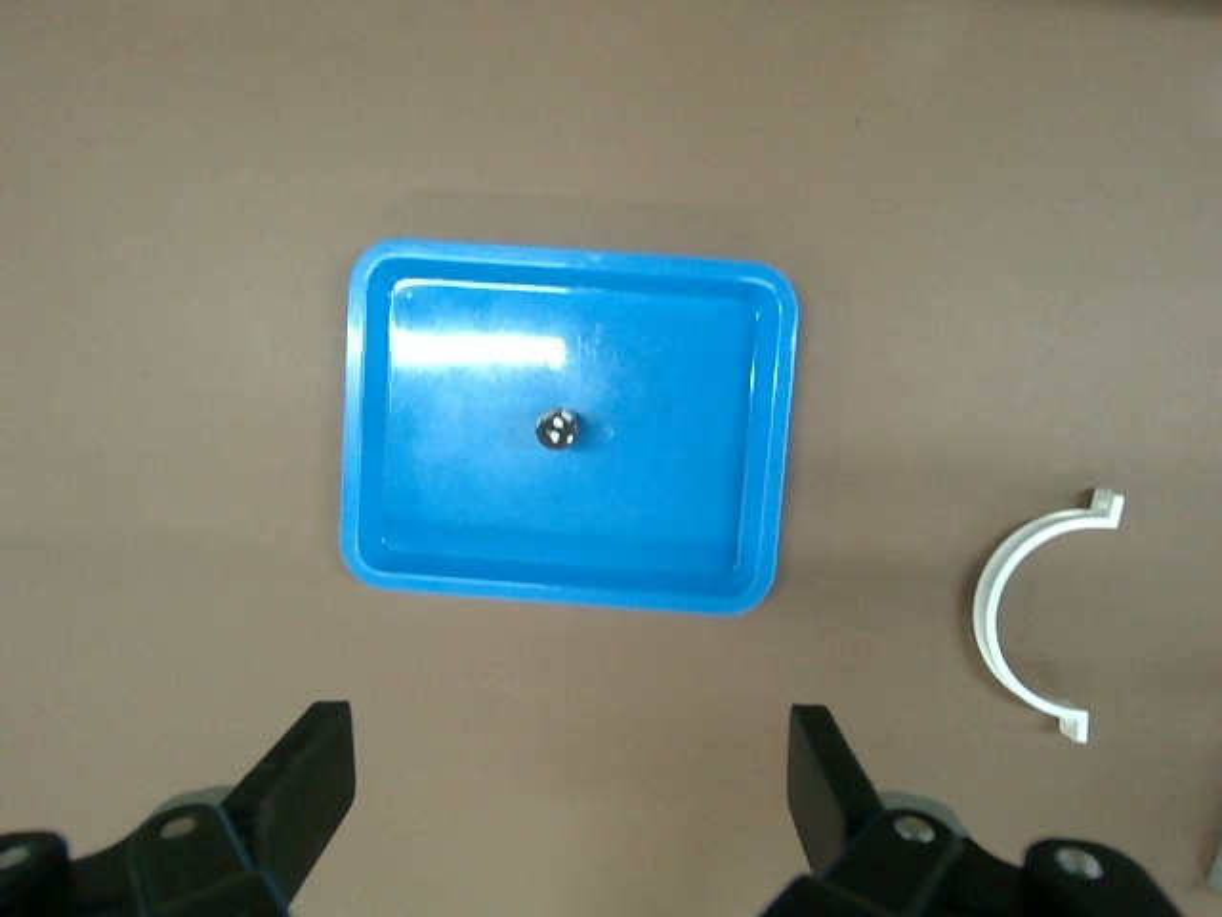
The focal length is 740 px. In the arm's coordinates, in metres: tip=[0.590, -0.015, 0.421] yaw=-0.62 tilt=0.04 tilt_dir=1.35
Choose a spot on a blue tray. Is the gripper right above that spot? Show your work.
Blue tray: at (634, 497)
Where the gripper would land: (612, 516)
Error right in the image ≈ 0.018 m
Error up in the image ≈ 0.014 m
Image right, in the arm's axes = (cos(yaw), sin(yaw)) = (cos(-0.62), sin(-0.62)) = (0.814, -0.581)
Image up, in the arm's axes = (-sin(yaw), cos(yaw)) = (0.581, 0.814)
Move = error right · image right + error up · image up = 0.018 · (0.814, -0.581) + 0.014 · (0.581, 0.814) = (0.023, 0.001) m
New position = tip + move = (0.590, -0.015) + (0.023, 0.001) = (0.613, -0.014) m
Distance to move = √(0.023² + 0.001²) = 0.023 m
Lined up (within 0.02 m)? 0.023 ≥ 0.02, so no
